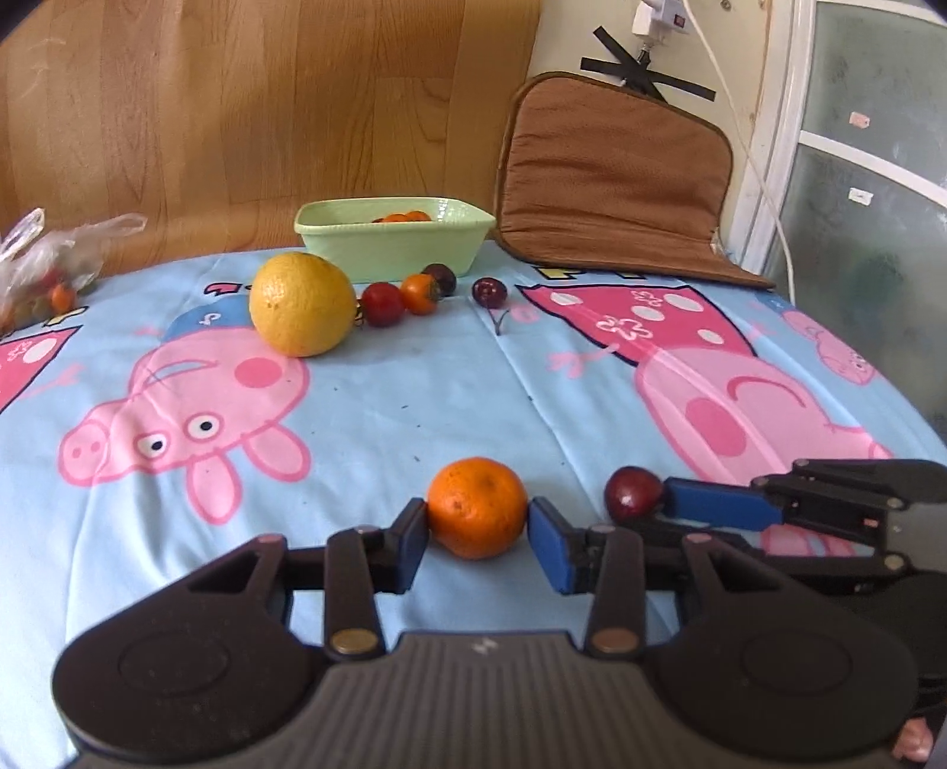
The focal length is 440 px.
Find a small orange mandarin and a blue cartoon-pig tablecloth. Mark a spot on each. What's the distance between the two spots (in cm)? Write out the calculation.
Small orange mandarin: pixel (477, 507), depth ≈ 13.9 cm
Blue cartoon-pig tablecloth: pixel (415, 379), depth ≈ 24.0 cm
Offset in the image plane ≈ 5.9 cm
Depth offset = 24.0 − 13.9 = 10.1 cm
Total distance = √(offset in the image plane² + depth offset²) = √(5.9² + 10.1²) = 11.7 cm
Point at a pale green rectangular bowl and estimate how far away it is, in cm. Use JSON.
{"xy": [394, 241], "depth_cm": 32.3}
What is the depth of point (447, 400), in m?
0.229
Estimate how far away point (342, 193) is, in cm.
46.2
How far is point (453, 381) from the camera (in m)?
0.243
